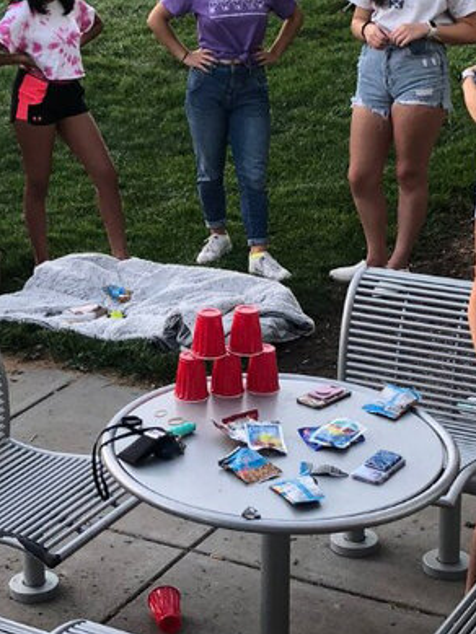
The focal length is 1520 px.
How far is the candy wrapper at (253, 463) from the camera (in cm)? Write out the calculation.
Opposite edges: (218, 462), (280, 473)
Physical span: about 18.4 cm
Span in pixels = sqrt((280 - 218)^2 + (473 - 462)^2) = 63 px
Distance from the camera = focal length * physical span / span in pixels = 1520 * 18.4 / 63 = 443.9 cm
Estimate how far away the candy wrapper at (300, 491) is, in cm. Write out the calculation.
Opposite edges: (272, 490), (321, 490)
Physical span: about 13.7 cm
Span in pixels = 321 - 272 = 49 px
Distance from the camera = focal length * physical span / span in pixels = 1520 * 13.7 / 49 = 425.0 cm
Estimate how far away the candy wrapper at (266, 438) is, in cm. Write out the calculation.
Opposite edges: (246, 437), (283, 437)
Physical span: about 11.1 cm
Span in pixels = 283 - 246 = 37 px
Distance from the camera = focal length * physical span / span in pixels = 1520 * 11.1 / 37 = 456.0 cm
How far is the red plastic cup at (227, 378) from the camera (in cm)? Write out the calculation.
Opposite edges: (228, 353), (227, 398)
Physical span: about 14.5 cm
Span in pixels = sqrt((228 - 227)^2 + (398 - 353)^2) = 45 px
Distance from the camera = focal length * physical span / span in pixels = 1520 * 14.5 / 45 = 489.8 cm
